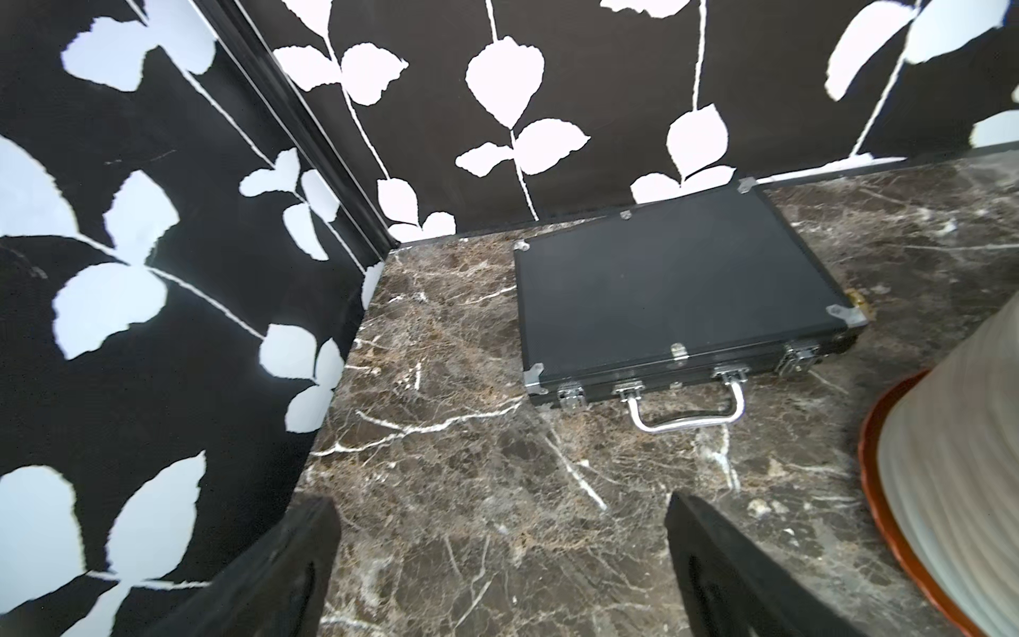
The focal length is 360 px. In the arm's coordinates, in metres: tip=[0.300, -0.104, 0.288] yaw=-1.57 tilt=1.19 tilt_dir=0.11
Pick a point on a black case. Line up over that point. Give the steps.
Black case: at (670, 293)
Going straight down, the gripper lands at: (585, 594)
Offset right in the image ~ 0.127 m
Offset up in the image ~ 0.226 m
Image right, in the arm's axes = (cos(yaw), sin(yaw)) = (cos(-1.57), sin(-1.57)) = (0.001, -1.000)
Image up, in the arm's axes = (-sin(yaw), cos(yaw)) = (1.000, 0.001)
Move = offset right * image right + offset up * image up = 0.127 * (0.001, -1.000) + 0.226 * (1.000, 0.001) = (0.226, -0.127) m
Goal = tip + move = (0.300, -0.104) + (0.226, -0.127) = (0.526, -0.231) m
Distance to move = sqrt(0.226**2 + (-0.127)**2) = 0.259 m
Already lined up (within 0.02 m)? 0.259 >= 0.02, so no
